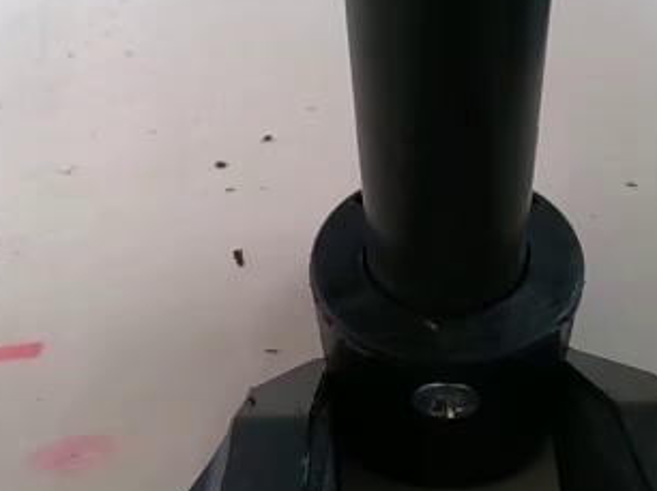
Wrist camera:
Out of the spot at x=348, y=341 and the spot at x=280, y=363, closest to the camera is the spot at x=348, y=341.
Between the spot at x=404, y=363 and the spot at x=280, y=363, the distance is 3 centimeters.
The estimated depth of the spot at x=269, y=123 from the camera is 15 centimeters.
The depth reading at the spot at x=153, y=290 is 12 centimeters.
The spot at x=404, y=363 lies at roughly 8 centimeters from the camera.
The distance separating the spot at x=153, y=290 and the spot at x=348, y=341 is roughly 5 centimeters.
